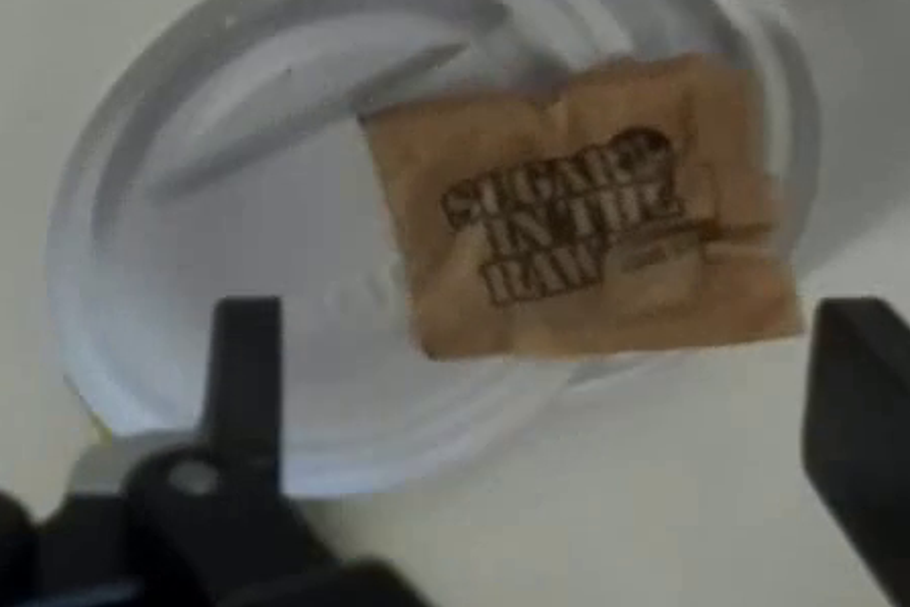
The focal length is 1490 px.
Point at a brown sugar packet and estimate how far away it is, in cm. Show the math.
Pixel: (591, 210)
Edge pixels: (400, 255), (776, 185)
Size in the image = √((776 - 400)² + (255 - 185)²) = 382 px
Real size ≈ 5.8 cm
Distance = focal length × real size / size in the image = 1490 × 5.8 / 382 = 22.6 cm
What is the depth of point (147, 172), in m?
0.256
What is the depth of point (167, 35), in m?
0.246
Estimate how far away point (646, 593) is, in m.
0.298
